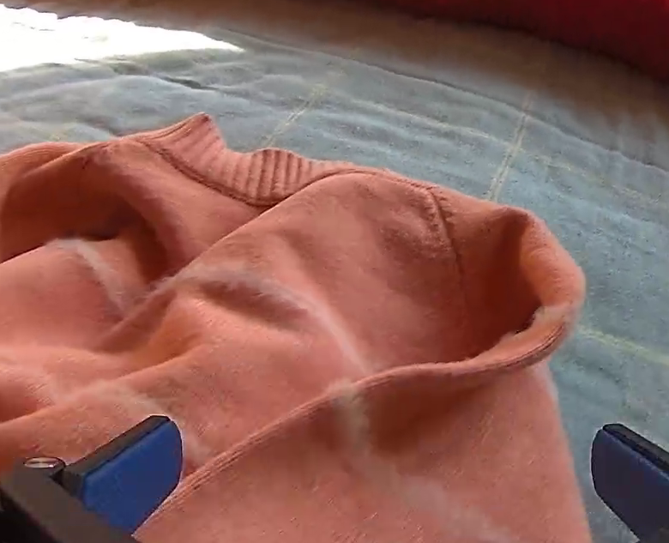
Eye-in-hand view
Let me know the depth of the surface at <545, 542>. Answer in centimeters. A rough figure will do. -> around 21cm
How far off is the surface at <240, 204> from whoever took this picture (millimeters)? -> around 339mm
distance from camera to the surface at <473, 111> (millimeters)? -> around 482mm
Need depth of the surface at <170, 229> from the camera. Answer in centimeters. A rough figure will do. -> around 32cm
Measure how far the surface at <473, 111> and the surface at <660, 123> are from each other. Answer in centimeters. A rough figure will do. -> around 18cm
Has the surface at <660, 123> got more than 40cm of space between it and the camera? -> yes
